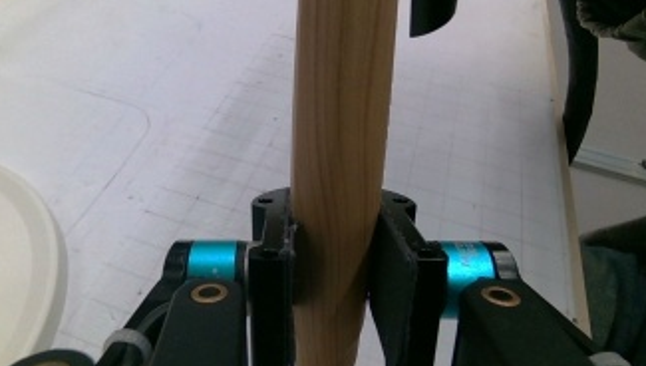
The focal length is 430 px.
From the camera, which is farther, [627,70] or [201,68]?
[627,70]

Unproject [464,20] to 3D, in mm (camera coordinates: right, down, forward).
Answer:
(137, -158, 441)

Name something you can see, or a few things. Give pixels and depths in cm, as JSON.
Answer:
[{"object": "handle", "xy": [342, 166], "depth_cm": 8.5}]

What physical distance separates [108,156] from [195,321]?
0.798 feet

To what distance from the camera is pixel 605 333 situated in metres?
0.35

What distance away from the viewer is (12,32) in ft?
1.15

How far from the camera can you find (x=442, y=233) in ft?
0.85

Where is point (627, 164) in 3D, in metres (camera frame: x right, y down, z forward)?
(0.887, -0.053, 1.337)

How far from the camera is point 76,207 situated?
24.0 centimetres

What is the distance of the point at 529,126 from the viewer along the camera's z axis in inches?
13.30

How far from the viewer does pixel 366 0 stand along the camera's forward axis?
7.6 cm

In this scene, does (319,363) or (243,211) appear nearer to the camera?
(319,363)

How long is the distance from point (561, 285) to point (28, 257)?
283mm

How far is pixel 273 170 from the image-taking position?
0.910 ft

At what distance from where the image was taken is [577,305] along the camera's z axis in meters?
0.24

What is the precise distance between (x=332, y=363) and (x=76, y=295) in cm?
16.2

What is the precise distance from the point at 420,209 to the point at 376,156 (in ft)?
0.62

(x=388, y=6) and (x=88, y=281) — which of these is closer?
(x=388, y=6)
